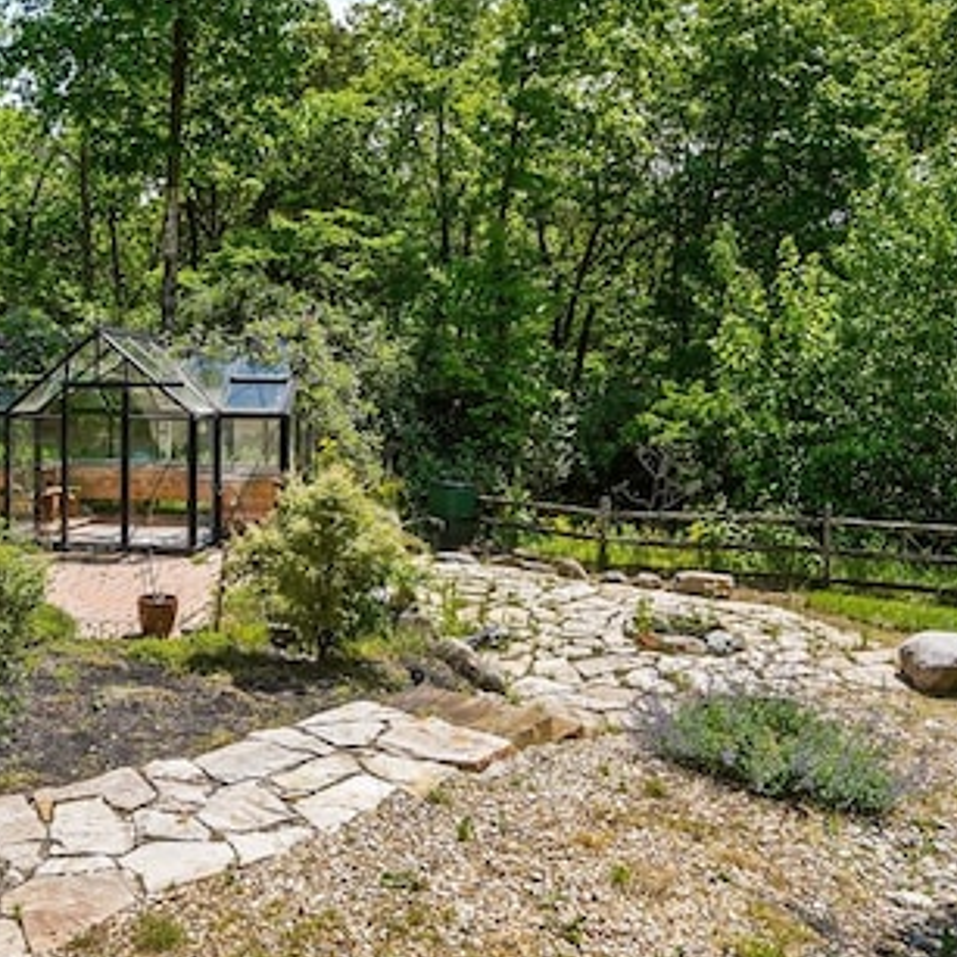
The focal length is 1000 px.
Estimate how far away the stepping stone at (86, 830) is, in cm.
408.6
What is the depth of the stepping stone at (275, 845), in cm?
410.9
